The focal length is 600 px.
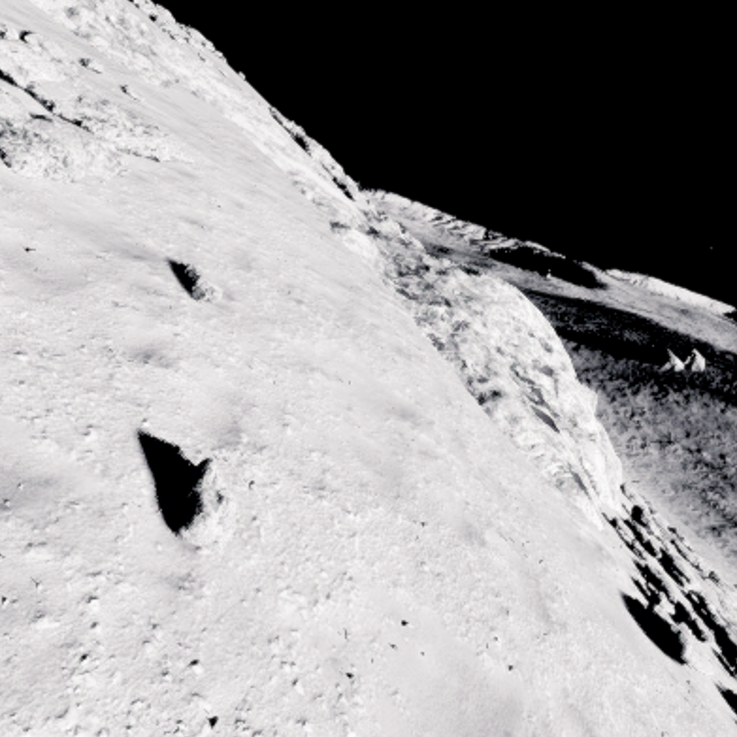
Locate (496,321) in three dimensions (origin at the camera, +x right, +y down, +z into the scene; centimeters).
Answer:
(330, -133, 1614)

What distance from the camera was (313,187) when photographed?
17.4 meters

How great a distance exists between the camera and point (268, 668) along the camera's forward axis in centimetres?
422

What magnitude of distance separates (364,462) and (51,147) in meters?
5.77

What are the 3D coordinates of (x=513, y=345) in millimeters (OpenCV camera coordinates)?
(3698, -690, 16081)

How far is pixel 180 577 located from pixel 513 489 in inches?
268

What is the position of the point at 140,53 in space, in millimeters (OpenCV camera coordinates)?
(-6432, -8879, 15580)

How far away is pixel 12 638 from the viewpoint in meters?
3.23

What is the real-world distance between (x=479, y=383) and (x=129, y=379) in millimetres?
8935

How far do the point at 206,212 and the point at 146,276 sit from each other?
3500 mm

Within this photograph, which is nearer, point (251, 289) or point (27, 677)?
point (27, 677)

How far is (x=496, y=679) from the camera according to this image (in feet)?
19.0

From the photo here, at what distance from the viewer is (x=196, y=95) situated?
55.9 feet

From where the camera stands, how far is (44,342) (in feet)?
16.5

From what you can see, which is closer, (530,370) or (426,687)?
(426,687)

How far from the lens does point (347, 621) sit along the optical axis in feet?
16.6

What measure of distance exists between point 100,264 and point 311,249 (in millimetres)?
6461

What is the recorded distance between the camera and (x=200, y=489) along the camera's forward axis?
4.58 metres

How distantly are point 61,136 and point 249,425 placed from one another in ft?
17.1

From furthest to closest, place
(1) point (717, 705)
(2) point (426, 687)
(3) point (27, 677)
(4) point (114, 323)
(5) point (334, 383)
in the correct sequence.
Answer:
(1) point (717, 705) → (5) point (334, 383) → (4) point (114, 323) → (2) point (426, 687) → (3) point (27, 677)

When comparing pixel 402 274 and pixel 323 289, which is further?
pixel 402 274

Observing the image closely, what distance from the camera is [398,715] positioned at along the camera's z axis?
4.70 meters

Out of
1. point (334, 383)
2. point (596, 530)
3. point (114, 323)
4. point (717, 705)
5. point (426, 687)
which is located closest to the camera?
point (426, 687)
